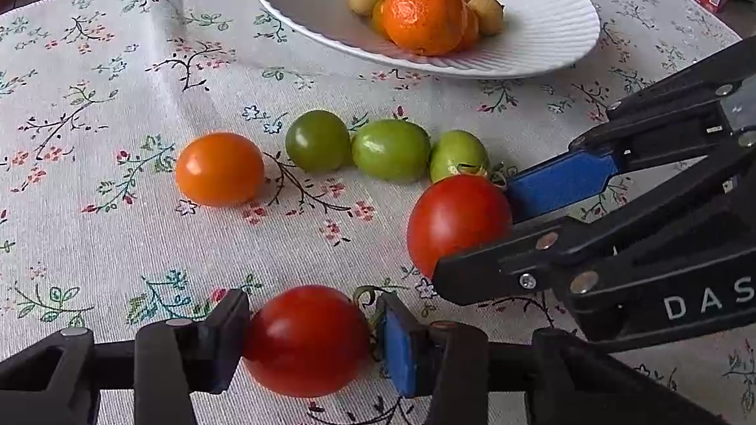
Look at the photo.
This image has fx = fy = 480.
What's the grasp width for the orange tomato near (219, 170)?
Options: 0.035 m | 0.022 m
0.035 m

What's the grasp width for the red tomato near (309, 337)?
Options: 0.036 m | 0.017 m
0.036 m

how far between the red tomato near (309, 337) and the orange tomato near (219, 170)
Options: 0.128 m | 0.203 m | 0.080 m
0.080 m

